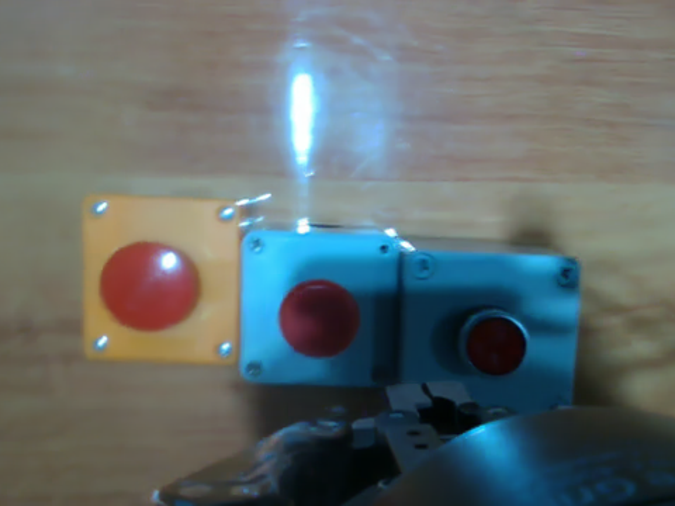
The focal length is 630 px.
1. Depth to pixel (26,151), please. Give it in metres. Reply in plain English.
The camera's distance to pixel (26,151) comes out to 0.347 m.
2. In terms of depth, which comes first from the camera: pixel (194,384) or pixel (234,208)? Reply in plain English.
Pixel (194,384) and pixel (234,208) differ in depth, and the closer of them is pixel (234,208).
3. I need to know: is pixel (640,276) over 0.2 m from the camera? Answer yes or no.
Yes
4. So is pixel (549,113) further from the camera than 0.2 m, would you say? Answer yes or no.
Yes
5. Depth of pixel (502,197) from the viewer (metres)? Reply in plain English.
Pixel (502,197) has a depth from the camera of 0.356 m.
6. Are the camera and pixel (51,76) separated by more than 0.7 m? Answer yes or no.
No
